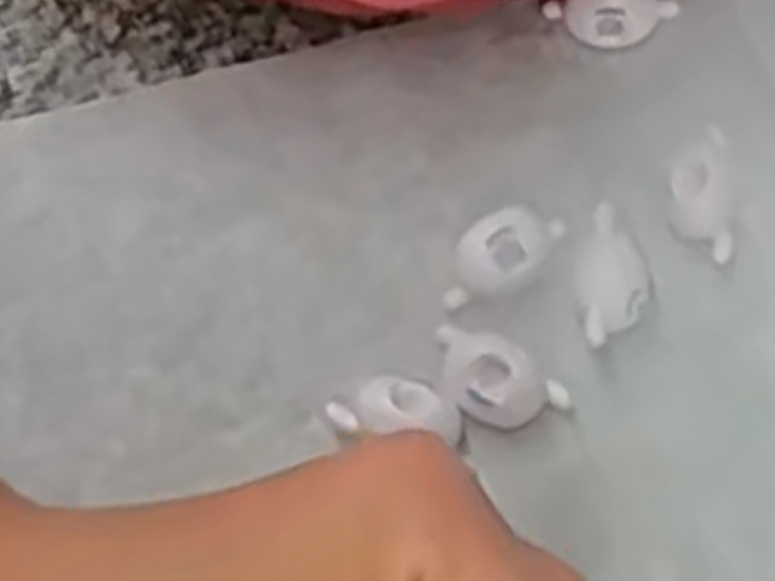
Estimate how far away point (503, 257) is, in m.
0.321
